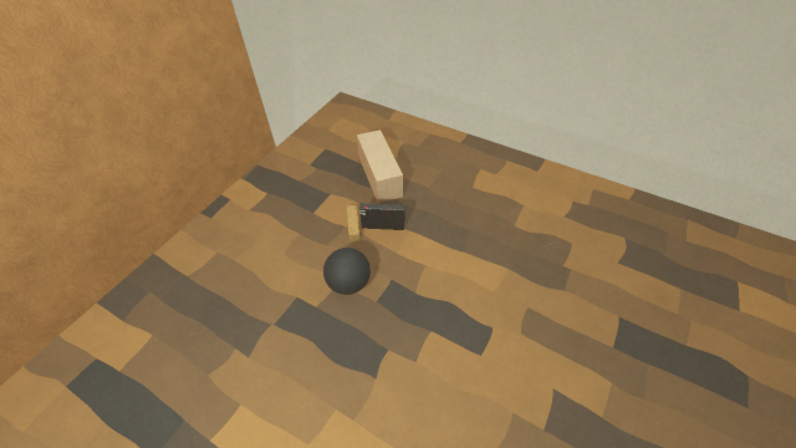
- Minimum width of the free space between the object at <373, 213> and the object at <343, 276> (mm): 71
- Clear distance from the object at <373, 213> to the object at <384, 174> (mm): 46
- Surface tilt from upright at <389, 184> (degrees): 1
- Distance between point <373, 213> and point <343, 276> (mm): 132
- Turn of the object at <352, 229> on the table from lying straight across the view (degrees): 82
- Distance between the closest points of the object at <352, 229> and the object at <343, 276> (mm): 44
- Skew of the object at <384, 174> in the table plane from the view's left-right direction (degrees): 71
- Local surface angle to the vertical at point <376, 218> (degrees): 0
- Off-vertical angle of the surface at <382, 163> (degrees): 90
